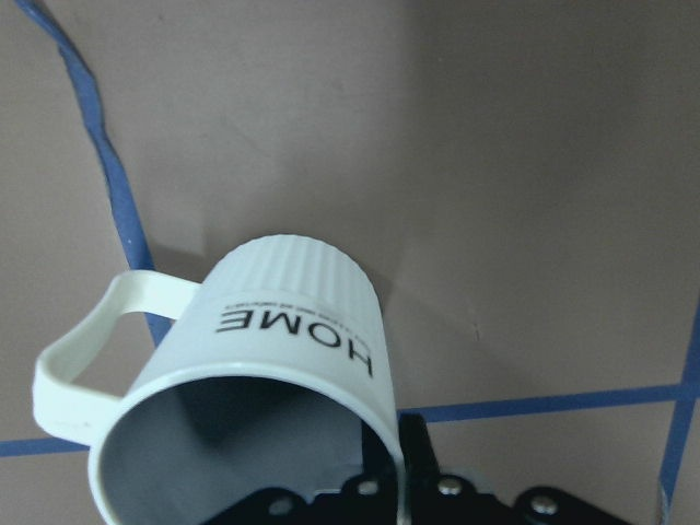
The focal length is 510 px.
point 412,59 distance from viewpoint:
179 millimeters
range to point 573,403:
245 millimeters
camera-to-point 22,209 distance:
200 millimeters
point 161,161 depth estimate:
193 millimeters
